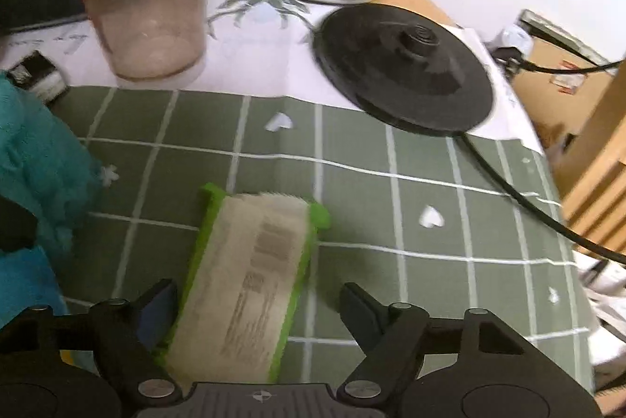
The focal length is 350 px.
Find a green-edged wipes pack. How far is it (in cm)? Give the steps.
Position in the image: (253, 245)
Endpoints: (187, 280), (295, 306)
Apparent size = sqrt((295 - 187)**2 + (306 - 280)**2) = 111 px
True size ~ 4.6 cm
Depth = focal length * true size / apparent size = 350 * 4.6 / 111 = 14.5 cm
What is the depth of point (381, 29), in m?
0.23
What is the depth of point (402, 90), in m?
0.21
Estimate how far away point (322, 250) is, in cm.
16.9
